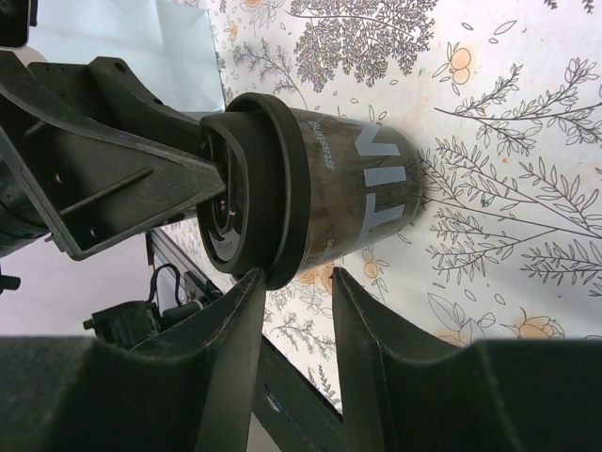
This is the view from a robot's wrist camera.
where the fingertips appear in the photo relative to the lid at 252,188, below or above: below
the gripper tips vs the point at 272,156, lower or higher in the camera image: lower
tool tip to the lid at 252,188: 40 millimetres
